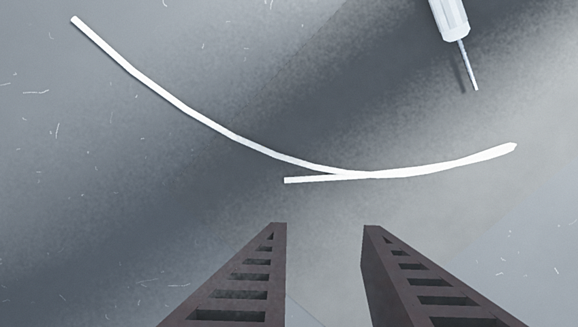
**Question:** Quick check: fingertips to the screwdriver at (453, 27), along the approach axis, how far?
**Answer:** 25.6 centimeters.

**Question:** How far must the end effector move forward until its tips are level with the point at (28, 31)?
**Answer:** 27.2 centimeters.

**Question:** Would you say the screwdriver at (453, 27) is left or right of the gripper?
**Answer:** Right.

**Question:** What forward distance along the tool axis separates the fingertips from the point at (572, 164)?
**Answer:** 28.0 centimeters.

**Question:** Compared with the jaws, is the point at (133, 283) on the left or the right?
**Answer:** Left.

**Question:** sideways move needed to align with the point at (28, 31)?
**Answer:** Left 21.9 centimeters.

